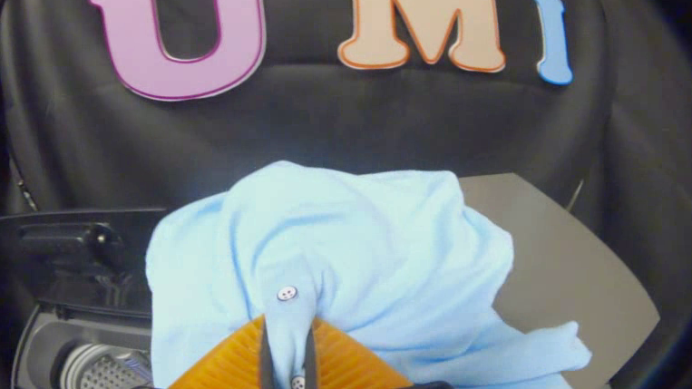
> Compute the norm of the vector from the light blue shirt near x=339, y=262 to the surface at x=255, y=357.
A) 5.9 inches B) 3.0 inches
B
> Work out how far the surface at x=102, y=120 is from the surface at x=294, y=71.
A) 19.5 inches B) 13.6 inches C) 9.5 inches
B
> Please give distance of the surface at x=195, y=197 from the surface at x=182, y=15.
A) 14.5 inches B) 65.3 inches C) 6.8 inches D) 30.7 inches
A
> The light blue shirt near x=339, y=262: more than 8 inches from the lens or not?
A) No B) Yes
A
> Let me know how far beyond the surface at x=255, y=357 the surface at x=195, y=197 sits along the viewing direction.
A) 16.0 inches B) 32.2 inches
A
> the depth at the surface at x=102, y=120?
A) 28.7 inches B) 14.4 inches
B
